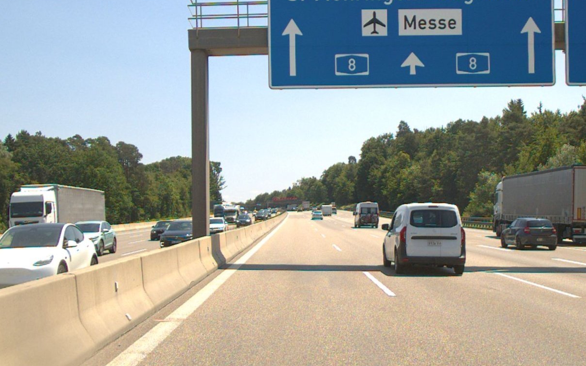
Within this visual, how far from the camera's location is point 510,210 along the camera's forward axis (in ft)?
170

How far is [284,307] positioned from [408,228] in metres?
7.17

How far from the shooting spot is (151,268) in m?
12.6

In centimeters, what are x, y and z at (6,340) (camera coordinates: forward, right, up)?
(638, -231, -122)

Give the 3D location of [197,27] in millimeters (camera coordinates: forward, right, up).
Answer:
(24901, -2977, 4632)

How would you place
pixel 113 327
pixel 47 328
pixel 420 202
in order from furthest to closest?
pixel 420 202, pixel 113 327, pixel 47 328

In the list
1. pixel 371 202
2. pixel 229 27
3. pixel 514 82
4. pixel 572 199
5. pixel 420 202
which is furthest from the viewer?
pixel 371 202

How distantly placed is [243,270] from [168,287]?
6.50 metres

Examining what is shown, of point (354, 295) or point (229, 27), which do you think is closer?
point (354, 295)

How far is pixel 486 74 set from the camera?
24.6 meters

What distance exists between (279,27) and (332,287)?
11.1 metres

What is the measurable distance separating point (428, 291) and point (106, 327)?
26.0 feet

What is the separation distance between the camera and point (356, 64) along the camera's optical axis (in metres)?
24.7

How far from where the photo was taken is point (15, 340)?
6.51m

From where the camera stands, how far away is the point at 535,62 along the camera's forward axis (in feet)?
80.8

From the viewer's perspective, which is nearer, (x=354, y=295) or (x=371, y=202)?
(x=354, y=295)

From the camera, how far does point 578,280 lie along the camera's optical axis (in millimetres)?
18141

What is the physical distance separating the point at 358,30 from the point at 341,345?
55.5ft

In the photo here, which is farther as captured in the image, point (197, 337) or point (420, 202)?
point (420, 202)

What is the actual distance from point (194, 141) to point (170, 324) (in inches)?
580

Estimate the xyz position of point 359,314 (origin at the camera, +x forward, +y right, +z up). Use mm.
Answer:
(11793, 1002, -1891)

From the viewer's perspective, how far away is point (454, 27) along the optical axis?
80.9ft

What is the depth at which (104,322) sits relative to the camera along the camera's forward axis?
9200 mm
